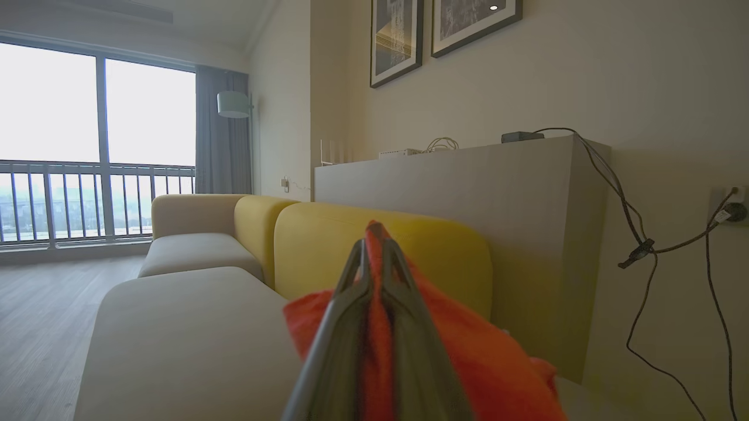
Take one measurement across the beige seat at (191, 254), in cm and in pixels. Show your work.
Real size ≈ 62.0 cm
Endpoints: (147, 254), (254, 256)
Size in pixels = √((254 − 147)² + (256 − 254)²) = 107 px
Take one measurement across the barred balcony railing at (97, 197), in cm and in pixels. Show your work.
Real size ≈ 68.8 cm
Endpoints: (97, 163), (97, 241)
Size in pixels = 241 − 163 = 78 px
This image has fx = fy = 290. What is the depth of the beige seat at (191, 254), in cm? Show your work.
Distance = focal length × real size ÷ size in pixels = 290 × 62.0 ÷ 107 = 168.0 cm
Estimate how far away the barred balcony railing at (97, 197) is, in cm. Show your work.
Distance = focal length × real size ÷ size in pixels = 290 × 68.8 ÷ 78 = 255.8 cm
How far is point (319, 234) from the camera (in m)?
0.996
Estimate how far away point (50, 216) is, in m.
2.262
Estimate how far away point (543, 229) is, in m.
0.660
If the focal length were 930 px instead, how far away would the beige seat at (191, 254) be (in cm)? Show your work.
Distance = focal length × real size ÷ size in pixels = 930 × 62.0 ÷ 107 = 538.9 cm
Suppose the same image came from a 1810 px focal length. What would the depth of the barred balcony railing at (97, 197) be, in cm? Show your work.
Distance = focal length × real size ÷ size in pixels = 1810 × 68.8 ÷ 78 = 1596.5 cm
